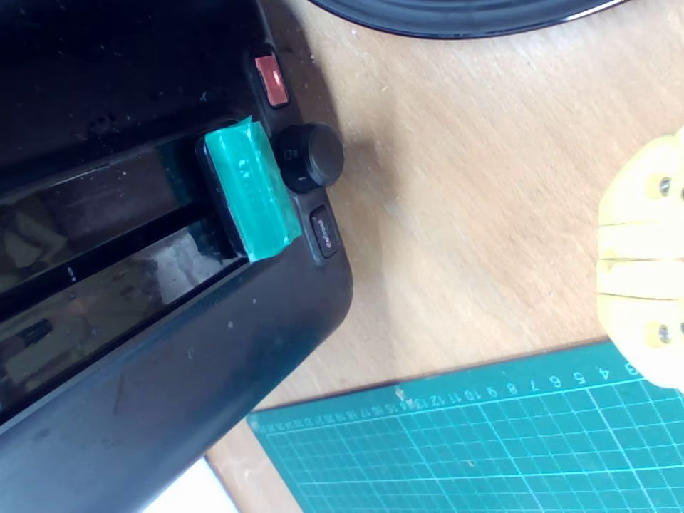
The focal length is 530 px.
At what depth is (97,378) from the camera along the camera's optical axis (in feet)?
0.644

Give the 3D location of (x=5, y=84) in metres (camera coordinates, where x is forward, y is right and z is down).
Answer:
(0.184, -0.120, -0.061)

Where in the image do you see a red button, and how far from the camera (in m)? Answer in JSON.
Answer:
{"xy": [272, 80], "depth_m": 0.296}

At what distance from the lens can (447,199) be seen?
0.326 meters

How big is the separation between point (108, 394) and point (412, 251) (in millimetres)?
215

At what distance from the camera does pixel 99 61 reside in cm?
21.5

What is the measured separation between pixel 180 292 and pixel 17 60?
4.27 inches

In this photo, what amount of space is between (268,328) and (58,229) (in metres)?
0.118

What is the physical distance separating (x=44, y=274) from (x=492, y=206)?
0.764 feet

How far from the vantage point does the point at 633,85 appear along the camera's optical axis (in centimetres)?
25.2

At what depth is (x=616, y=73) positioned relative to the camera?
0.253 meters

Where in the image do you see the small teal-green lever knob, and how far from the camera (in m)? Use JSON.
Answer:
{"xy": [251, 188], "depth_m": 0.247}

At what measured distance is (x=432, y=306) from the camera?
1.192 feet

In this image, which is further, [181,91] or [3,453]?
[181,91]

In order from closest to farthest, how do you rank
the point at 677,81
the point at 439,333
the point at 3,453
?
the point at 3,453 < the point at 677,81 < the point at 439,333

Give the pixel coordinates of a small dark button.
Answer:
(325, 232)

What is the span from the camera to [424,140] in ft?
1.046

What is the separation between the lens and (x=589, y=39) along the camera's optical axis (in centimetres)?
25.4

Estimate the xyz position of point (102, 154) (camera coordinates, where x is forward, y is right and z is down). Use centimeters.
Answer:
(21.1, -9.7, -4.2)

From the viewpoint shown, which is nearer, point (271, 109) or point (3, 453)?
point (3, 453)

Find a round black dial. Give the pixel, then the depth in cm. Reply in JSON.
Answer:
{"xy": [310, 157], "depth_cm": 28.7}
